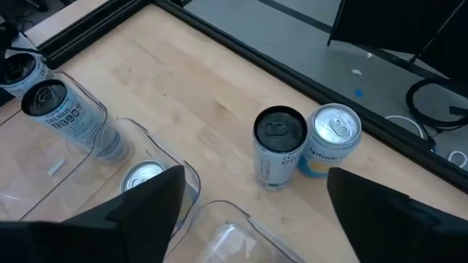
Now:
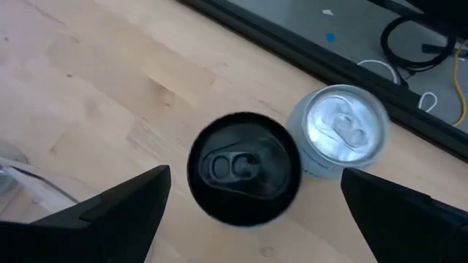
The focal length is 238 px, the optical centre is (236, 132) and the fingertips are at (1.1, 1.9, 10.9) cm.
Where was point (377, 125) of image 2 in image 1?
[356, 126]
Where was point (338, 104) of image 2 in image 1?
[334, 113]
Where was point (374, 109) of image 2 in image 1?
[355, 118]
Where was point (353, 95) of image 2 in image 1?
[344, 110]
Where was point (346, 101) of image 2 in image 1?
[339, 112]
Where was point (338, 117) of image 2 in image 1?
[333, 119]
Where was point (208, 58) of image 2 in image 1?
[256, 92]
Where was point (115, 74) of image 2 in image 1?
[193, 97]
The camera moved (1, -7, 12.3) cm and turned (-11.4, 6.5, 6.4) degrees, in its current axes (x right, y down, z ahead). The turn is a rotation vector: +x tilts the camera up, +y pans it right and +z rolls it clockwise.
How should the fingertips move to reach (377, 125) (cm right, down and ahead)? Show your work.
In image 1: (356, 126)
Lens distortion: small
Without the rotation = (356, 126) rotated by (11.4, -6.5, -6.4) degrees = (323, 67)
Shift in y = 67 − 125 = -58 px
Pixels from centre = 67 − 132 = -65 px
Depth = (focal length × move down − pixels from centre × move ahead) / shift = (238 × (-7) − (-65) × 12.3) / (-58) = (-1666 − (-799.5)) / (-58) = -866.5 / (-58) = 14.9 cm
Right of the camera = (x − centre x) × depth / focal length = (377 − 236) × 14.9 / 238 = 8.8 cm
Down from the camera = (y − centre y) × depth / focal length = (125 − 132) × 14.9 / 238 = -0.4 cm
Offset = (right, down, depth) − fingertips = (8.8, -0.4, 14.9) − (1.1, 1.9, 10.9) = (7.7, -2.3, 4.0) cm
Between the fingers? no
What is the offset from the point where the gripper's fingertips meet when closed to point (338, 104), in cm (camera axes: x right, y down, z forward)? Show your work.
In image 1: (334, 113)
Lens distortion: small
Without the rotation = (334, 113) rotated by (11.4, -6.5, -6.4) degrees = (302, 56)
Shift in y = 56 − 104 = -48 px
Pixels from centre = 56 − 132 = -76 px
Depth = (focal length × move down − pixels from centre × move ahead) / shift = (238 × (-7) − (-76) × 12.3) / (-48) = (-1666 − (-934.8)) / (-48) = -731.2 / (-48) = 15.2 cm
Right of the camera = (x − centre x) × depth / focal length = (338 − 236) × 15.2 / 238 = 6.5 cm
Down from the camera = (y − centre y) × depth / focal length = (104 − 132) × 15.2 / 238 = -1.8 cm
Offset = (right, down, depth) − fingertips = (6.5, -1.8, 15.2) − (1.1, 1.9, 10.9) = (5.4, -3.7, 4.3) cm
Between the fingers? no
